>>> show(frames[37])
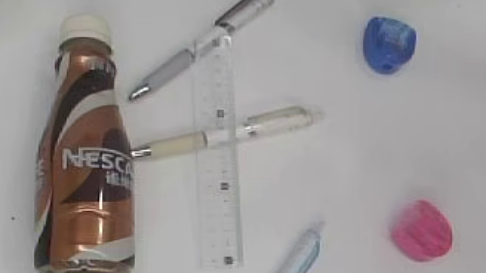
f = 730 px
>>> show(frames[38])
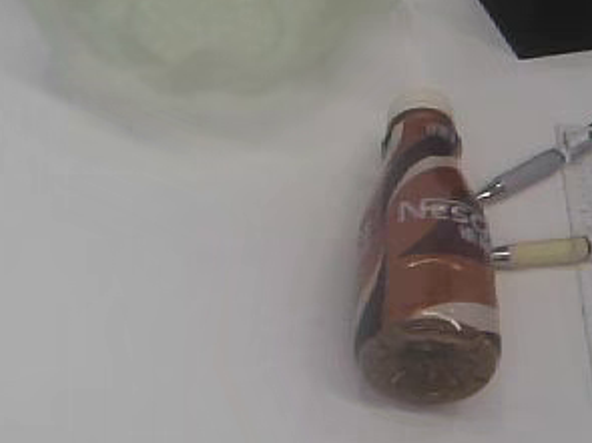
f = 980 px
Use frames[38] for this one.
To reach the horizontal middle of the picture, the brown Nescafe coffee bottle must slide left.
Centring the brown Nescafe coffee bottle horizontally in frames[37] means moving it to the right.
